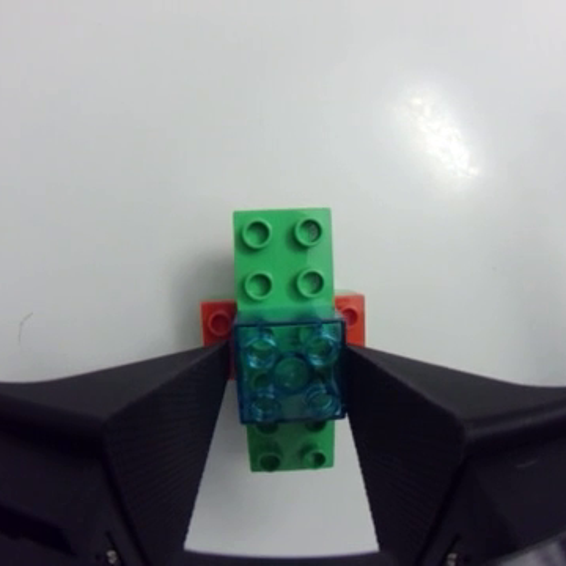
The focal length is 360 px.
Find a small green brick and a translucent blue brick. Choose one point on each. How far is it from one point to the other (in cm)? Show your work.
Small green brick: pixel (291, 447), depth ≈ 10.3 cm
Translucent blue brick: pixel (288, 352), depth ≈ 9.4 cm
Offset across the image ≈ 3.5 cm
Depth offset = 10.3 − 9.4 = 0.9 cm
Straight-line distance = √(offset across the image² + depth offset²) = √(3.5² + 0.9²) = 3.6 cm
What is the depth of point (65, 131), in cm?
15.8
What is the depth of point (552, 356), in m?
0.170
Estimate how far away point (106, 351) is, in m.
0.159
